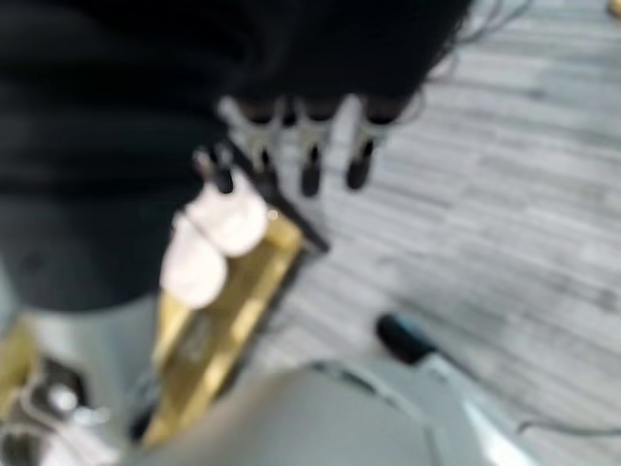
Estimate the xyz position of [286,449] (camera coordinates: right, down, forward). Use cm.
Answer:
(-0.3, 7.0, 10.7)

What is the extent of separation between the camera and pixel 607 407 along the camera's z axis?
17.91 inches

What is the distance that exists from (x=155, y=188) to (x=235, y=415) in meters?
0.094

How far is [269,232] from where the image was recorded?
2.270 ft

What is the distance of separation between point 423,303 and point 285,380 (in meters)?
0.536

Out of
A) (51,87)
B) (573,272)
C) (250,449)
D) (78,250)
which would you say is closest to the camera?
(51,87)

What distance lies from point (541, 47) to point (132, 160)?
3.006ft

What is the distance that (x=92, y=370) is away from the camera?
7.09 inches

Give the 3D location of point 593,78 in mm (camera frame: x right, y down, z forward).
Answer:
(592, -337, 599)

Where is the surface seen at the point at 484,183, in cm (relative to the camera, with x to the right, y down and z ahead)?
(38.6, -13.0, 62.9)

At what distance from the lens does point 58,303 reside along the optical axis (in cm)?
9.8

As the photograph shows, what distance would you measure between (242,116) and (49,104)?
3.85 inches

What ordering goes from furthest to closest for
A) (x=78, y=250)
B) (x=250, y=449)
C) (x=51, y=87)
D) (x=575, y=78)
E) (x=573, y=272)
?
(x=575, y=78) → (x=573, y=272) → (x=250, y=449) → (x=78, y=250) → (x=51, y=87)

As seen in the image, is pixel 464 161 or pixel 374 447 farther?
pixel 464 161

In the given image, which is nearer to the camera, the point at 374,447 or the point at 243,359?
the point at 374,447

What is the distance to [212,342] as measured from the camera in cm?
63.7

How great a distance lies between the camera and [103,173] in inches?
2.91

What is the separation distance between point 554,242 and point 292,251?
48.2 centimetres

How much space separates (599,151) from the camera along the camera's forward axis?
560mm

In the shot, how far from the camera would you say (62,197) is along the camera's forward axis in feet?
0.244

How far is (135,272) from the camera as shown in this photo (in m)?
0.100

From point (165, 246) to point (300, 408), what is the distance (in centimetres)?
8.2
